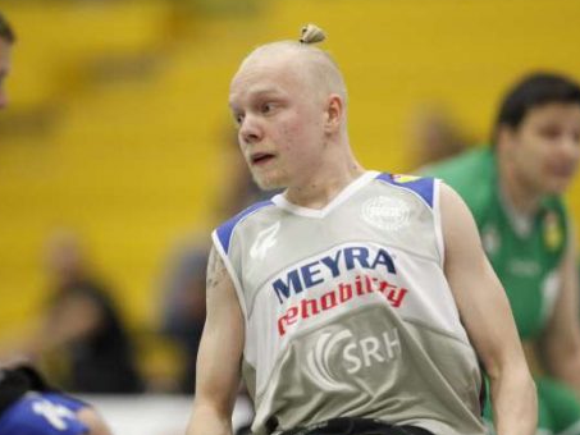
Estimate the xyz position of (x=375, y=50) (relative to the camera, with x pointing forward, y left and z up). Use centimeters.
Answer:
(2756, -70, 136)

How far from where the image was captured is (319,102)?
22.4 ft

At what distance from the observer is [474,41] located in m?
26.7

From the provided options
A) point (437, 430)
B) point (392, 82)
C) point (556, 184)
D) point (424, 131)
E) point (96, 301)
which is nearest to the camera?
point (437, 430)

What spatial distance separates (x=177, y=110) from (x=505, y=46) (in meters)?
3.59

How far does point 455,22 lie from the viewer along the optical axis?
27127 millimetres

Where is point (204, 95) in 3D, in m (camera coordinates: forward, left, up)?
(28.67, 0.73, 1.04)

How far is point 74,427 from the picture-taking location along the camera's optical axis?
8460 mm

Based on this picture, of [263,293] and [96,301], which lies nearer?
[263,293]

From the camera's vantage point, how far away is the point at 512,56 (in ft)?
86.0

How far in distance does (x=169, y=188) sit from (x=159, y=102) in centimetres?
183

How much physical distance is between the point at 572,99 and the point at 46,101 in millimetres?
21347

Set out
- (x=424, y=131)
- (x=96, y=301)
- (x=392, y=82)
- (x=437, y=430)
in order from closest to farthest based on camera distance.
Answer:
(x=437, y=430)
(x=424, y=131)
(x=96, y=301)
(x=392, y=82)

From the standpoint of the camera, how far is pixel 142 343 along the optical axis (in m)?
24.0

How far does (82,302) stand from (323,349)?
12.3 metres

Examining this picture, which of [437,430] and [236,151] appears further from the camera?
[236,151]

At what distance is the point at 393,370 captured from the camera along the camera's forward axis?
6657 mm

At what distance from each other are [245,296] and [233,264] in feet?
0.29

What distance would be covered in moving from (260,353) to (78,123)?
75.6ft

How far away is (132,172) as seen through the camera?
28263 millimetres

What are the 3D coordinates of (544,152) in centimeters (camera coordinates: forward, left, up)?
(964, -73, 18)

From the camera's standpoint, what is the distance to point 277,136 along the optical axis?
6758 millimetres

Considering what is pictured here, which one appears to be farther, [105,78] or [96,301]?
[105,78]
